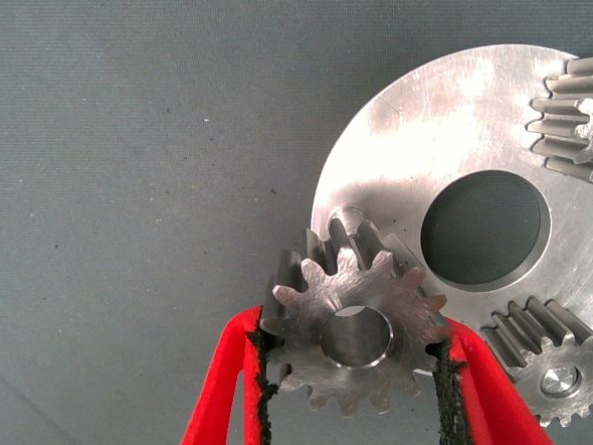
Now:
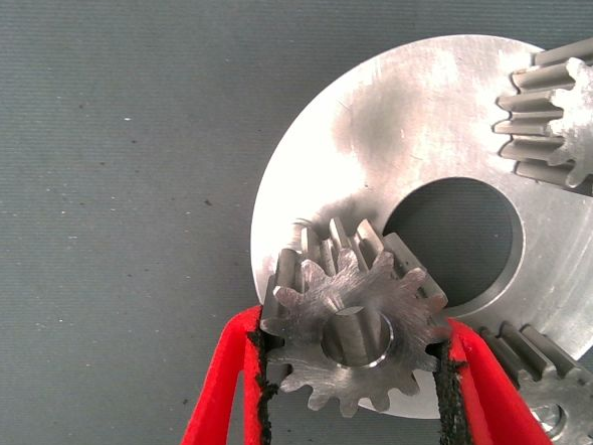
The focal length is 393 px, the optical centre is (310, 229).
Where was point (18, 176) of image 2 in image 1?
[115, 169]
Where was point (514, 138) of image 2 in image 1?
[545, 136]
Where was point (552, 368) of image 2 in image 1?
[571, 336]
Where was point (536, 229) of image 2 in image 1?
[562, 215]
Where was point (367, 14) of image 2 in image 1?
[415, 26]
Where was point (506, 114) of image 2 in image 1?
[538, 114]
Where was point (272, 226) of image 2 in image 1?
[330, 211]
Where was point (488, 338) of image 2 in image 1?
[514, 312]
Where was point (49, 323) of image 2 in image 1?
[138, 292]
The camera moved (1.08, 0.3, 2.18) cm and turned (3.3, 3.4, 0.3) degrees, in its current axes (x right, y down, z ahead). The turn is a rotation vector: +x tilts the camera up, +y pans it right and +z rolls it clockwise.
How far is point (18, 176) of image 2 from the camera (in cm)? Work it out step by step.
Match in image 1: (115, 169)
Lens distortion: small
With the camera's turn undone = (115, 169) rotated by (-3.3, -3.4, -0.3) degrees = (86, 192)
Parallax in x = 86 - 18 = 68 px
Pixels from centre = 86 - 310 = -224 px
Depth = (focal length * move right - pixels from centre * move ahead) / parallax = (393 * 1.08 - (-224) * 2.18) / 68 = (424.44 - (-488.32)) / 68 = 912.76 / 68 = 13.4 cm
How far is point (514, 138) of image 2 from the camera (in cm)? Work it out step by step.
Match in image 1: (545, 136)
Lens distortion: small
With the camera's turn undone = (545, 136) rotated by (-3.3, -3.4, -0.3) degrees = (511, 161)
Parallax in y = 161 - 138 = 23 px
Pixels from centre = 161 - 229 = -68 px
Depth = (focal length * move down - pixels from centre * move ahead) / parallax = (393 * 0.3 - (-68) * 2.18) / 23 = (117.9 - (-148.24)) / 23 = 266.14 / 23 = 11.6 cm
